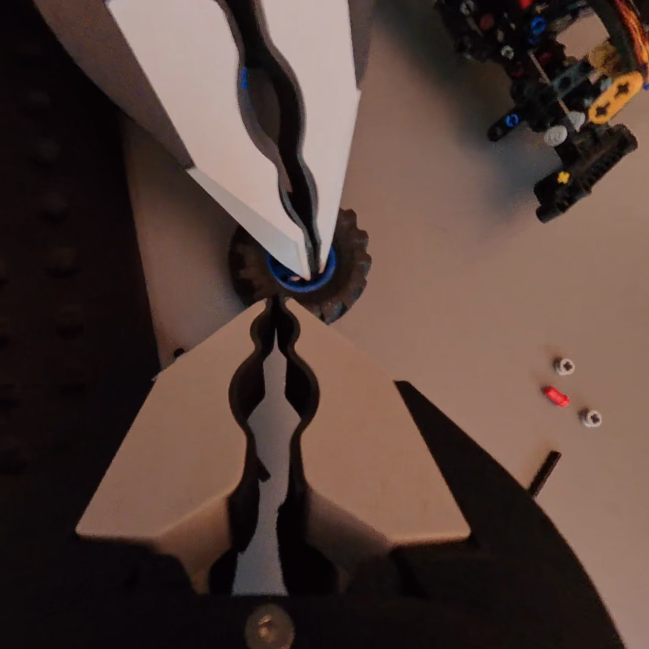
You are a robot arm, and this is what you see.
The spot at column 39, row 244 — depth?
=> Around 13.9 centimetres.
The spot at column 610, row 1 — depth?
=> Around 15.8 centimetres.
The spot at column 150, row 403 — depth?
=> Around 8.4 centimetres.
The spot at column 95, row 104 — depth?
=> Around 16.1 centimetres.
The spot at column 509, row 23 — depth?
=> Around 19.0 centimetres.
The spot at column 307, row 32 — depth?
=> Around 11.8 centimetres.
